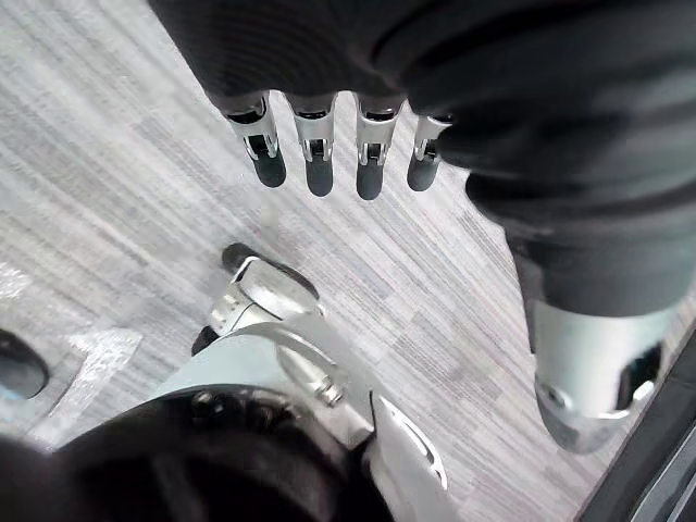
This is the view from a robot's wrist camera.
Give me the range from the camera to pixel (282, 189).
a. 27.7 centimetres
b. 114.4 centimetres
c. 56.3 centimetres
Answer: c
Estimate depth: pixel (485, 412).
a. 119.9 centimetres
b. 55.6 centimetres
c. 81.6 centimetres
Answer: c
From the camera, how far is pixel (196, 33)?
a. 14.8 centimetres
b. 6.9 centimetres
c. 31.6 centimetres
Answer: b
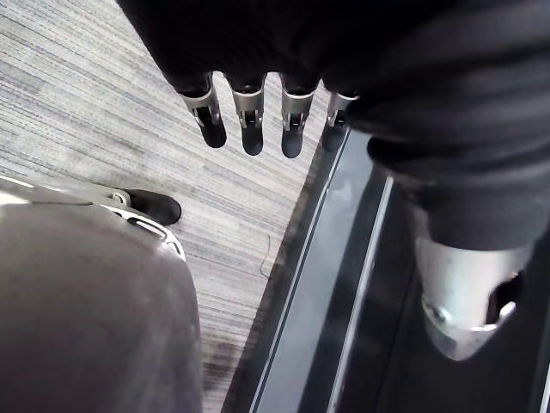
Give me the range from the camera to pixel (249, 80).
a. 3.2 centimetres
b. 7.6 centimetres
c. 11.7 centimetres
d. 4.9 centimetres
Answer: c
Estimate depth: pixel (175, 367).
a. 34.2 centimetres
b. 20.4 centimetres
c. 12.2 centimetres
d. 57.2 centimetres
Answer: c
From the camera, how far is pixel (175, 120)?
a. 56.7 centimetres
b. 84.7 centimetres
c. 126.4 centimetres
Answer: a
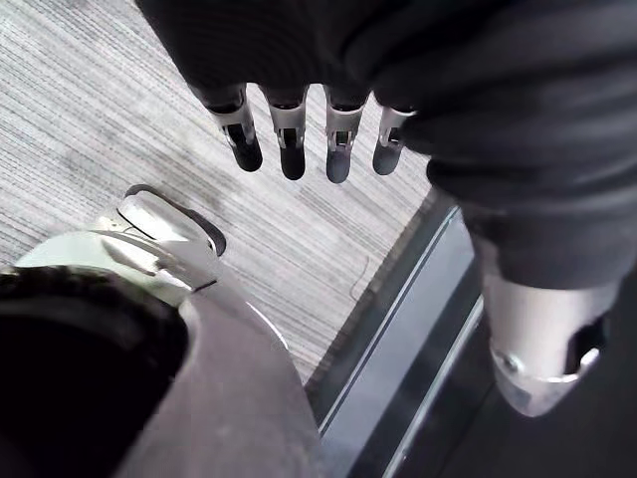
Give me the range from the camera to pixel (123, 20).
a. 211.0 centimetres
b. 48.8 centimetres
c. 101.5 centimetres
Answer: b
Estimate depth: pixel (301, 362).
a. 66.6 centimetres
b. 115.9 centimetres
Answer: a
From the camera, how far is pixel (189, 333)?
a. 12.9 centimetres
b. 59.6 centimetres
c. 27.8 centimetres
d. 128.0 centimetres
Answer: a
